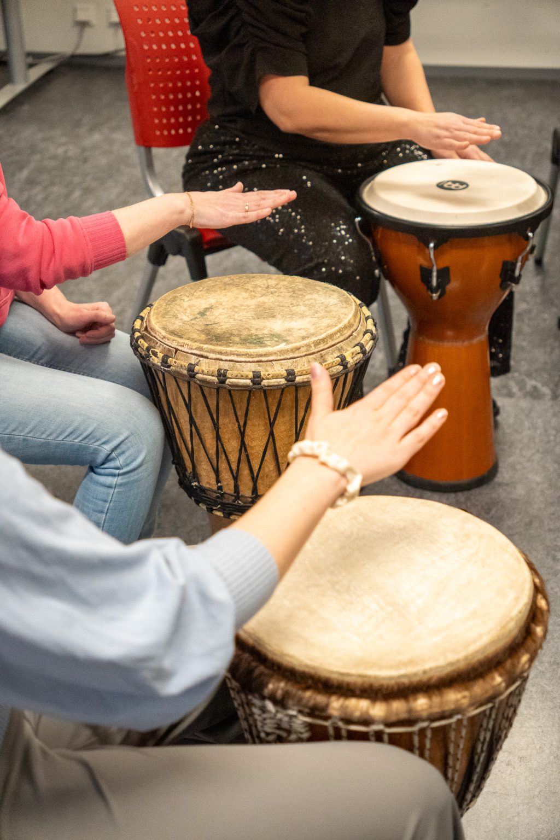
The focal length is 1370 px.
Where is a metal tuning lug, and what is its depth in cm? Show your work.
Location: (515, 266)
Opposite edges: (501, 288), (532, 234)
Apparent size = √((532 − 501)² + (288 − 234)²) = 62 px
True size ≈ 9.7 cm
Distance from the camera = focal length × true size ÷ apparent size = 1370 × 9.7 ÷ 62 = 214.3 cm
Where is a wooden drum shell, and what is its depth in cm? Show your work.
Location: (453, 346)
Opposite edges: (445, 243), (460, 487)
Apparent size = √((460 − 445)² + (487 − 243)²) = 244 px
True size ≈ 40.5 cm
Distance from the camera = focal length × true size ÷ apparent size = 1370 × 40.5 ÷ 244 = 227.4 cm
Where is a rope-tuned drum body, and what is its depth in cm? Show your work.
Location: (396, 637)
Opposite edges: (230, 673), (547, 607)
Apparent size = √((547 − 230)² + (673 − 607)²) = 324 px
True size ≈ 36.1 cm
Distance from the camera = focal length × true size ÷ apparent size = 1370 × 36.1 ÷ 324 = 152.6 cm
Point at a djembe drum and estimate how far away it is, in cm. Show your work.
Location: (454, 289)
Opposite edges: (451, 161), (456, 488)
Apparent size = √((456 − 451)² + (488 − 161)²) = 327 px
True size ≈ 52.3 cm
Distance from the camera = focal length × true size ÷ apparent size = 1370 × 52.3 ÷ 327 = 219.1 cm
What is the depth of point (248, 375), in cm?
181.4
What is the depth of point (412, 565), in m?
1.573
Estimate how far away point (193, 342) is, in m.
1.846
